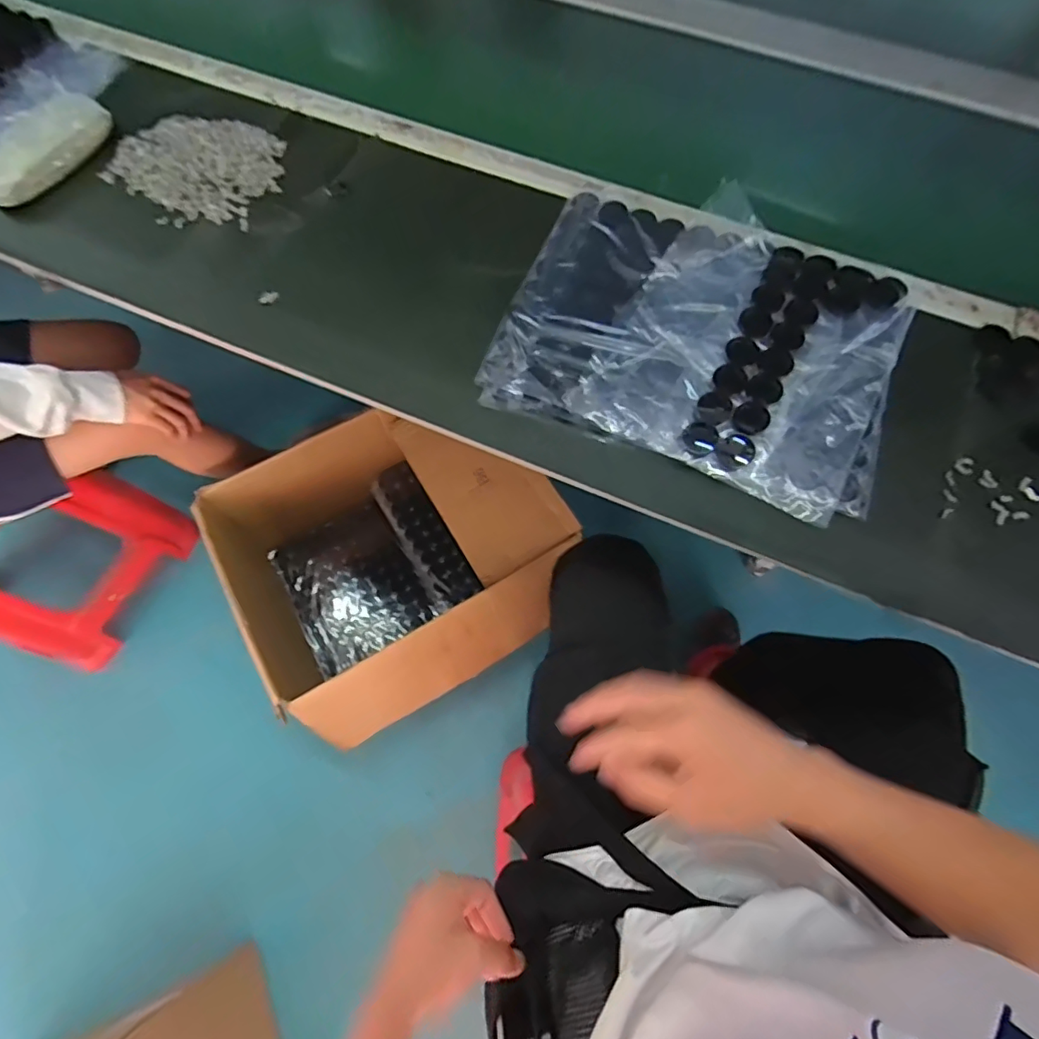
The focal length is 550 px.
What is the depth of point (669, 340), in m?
0.51
